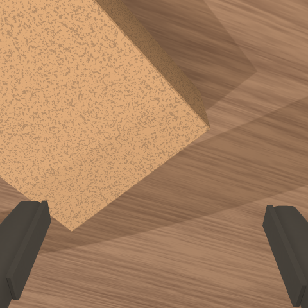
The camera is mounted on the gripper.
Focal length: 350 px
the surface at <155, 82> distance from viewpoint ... 7.7 in
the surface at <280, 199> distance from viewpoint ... 12.6 in
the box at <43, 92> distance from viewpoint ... 7.9 in
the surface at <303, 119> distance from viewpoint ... 11.0 in
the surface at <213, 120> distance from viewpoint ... 11.1 in
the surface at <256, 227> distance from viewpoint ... 13.3 in
